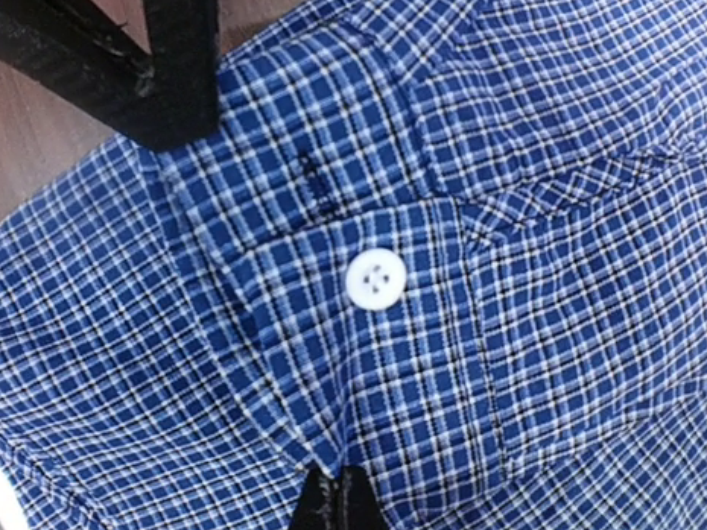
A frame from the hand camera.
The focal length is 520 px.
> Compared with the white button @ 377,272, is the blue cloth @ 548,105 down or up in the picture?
Up
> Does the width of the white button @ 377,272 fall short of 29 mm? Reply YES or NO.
YES
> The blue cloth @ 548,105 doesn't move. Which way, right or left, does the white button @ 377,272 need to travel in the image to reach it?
Right
